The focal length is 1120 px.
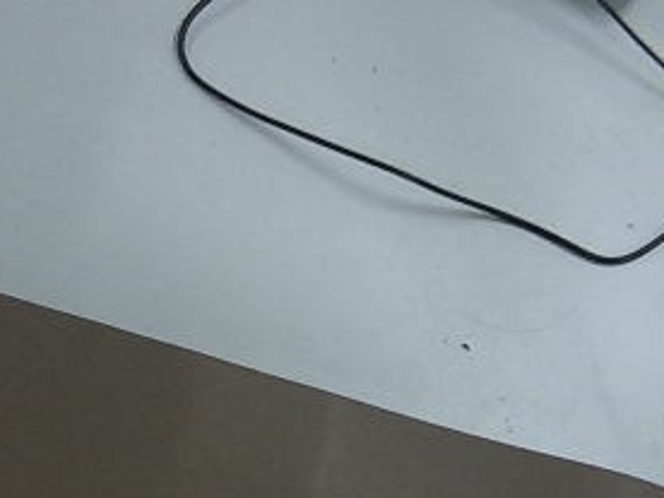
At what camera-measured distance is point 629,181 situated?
53.8 cm

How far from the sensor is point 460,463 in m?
0.32

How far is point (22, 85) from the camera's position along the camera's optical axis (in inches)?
18.91

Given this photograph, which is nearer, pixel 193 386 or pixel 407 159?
pixel 193 386

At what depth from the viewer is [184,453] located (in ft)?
1.00

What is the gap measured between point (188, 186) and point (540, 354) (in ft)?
0.54

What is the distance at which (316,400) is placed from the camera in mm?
320

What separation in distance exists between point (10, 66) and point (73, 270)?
0.333 ft

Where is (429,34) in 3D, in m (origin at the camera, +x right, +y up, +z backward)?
(0.048, 0.104, -0.552)

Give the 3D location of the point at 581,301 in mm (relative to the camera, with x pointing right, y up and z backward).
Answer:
(111, -24, -495)

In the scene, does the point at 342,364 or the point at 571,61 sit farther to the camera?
the point at 571,61

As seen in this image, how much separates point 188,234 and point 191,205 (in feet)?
0.05

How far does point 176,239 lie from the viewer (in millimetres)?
461

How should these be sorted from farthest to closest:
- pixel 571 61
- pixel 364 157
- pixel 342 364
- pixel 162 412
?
pixel 571 61 → pixel 364 157 → pixel 342 364 → pixel 162 412

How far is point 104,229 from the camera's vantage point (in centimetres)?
45.5

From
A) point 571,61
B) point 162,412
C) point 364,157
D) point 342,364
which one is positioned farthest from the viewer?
point 571,61

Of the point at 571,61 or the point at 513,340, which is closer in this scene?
the point at 513,340

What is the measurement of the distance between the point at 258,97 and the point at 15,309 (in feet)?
0.72

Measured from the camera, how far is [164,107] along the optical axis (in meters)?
0.49

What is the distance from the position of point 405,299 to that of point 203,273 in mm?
86

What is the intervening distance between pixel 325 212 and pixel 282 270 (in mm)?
37

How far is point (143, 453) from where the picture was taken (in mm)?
301

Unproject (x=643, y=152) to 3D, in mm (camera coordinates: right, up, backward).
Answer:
(153, 47, -549)
